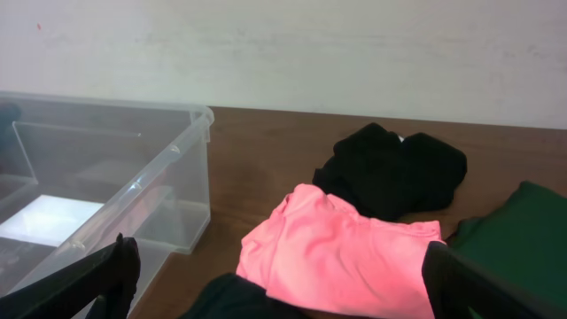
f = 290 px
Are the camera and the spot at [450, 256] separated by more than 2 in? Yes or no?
yes
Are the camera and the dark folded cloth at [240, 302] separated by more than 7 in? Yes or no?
yes
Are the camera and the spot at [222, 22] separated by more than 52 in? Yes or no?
no
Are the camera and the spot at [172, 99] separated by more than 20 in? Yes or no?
yes
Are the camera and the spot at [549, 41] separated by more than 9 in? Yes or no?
yes
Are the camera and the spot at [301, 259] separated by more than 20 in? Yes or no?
no
